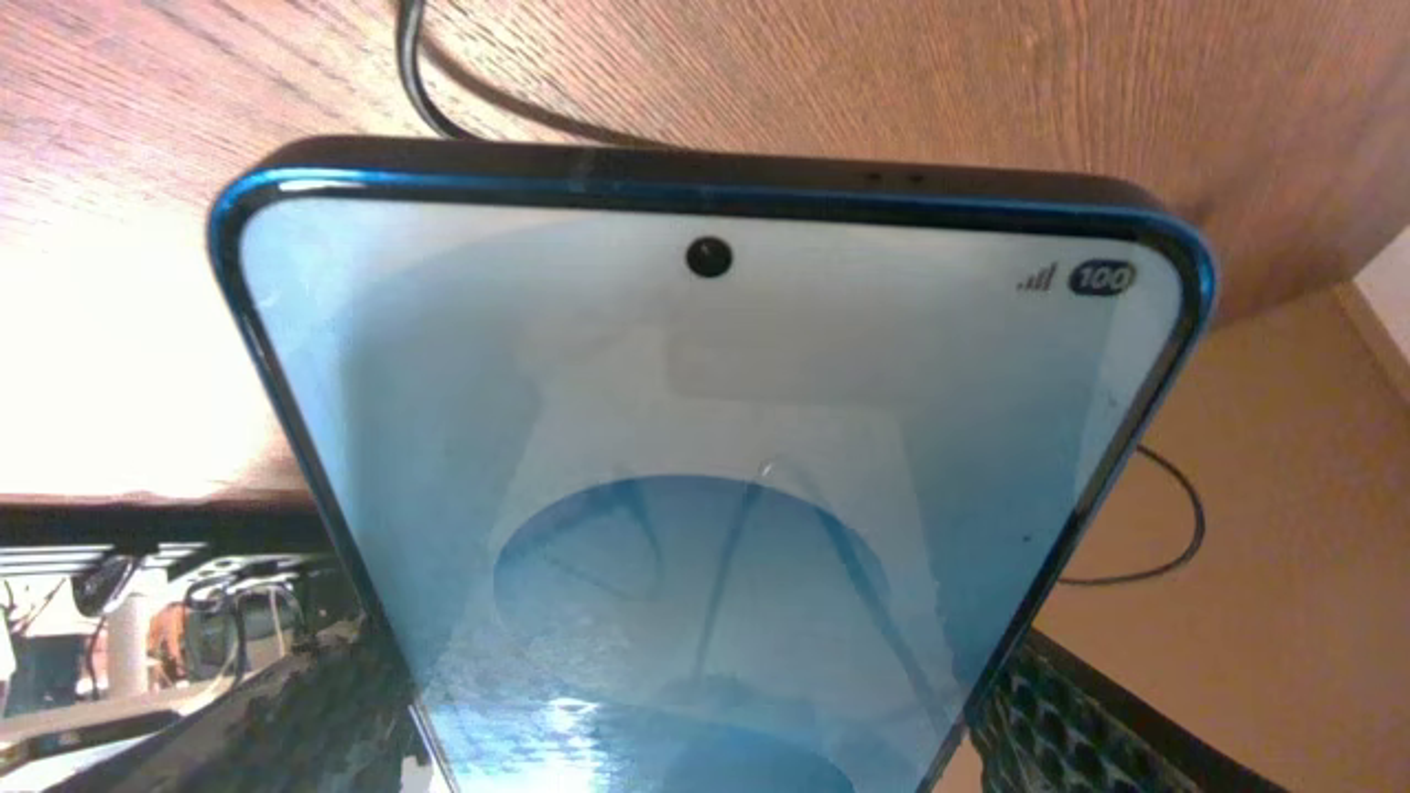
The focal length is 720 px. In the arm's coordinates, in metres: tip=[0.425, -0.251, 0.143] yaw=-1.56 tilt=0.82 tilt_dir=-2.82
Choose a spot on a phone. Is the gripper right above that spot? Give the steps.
Phone: pixel (706, 485)
Spot straight below the gripper: (698, 651)
Gap right in the picture ≈ 0.005 m
Gap up in the picture ≈ 0.035 m
Picture right, in the arm's axes = (cos(yaw), sin(yaw)) = (cos(-1.56), sin(-1.56)) = (0.011, -1.000)
Picture up, in the arm's axes = (-sin(yaw), cos(yaw)) = (1.000, 0.011)
Move = gap right × picture right + gap up × picture up = 0.005 × (0.011, -1.000) + 0.035 × (1.000, 0.011) = (0.035, -0.005) m
Goal = tip + move = (0.425, -0.251) + (0.035, -0.005) = (0.460, -0.256) m
Distance to move = √(0.035² + (-0.005)²) = 0.035 m
Lined up (within 0.02 m)? 0.035 ≥ 0.02, so no
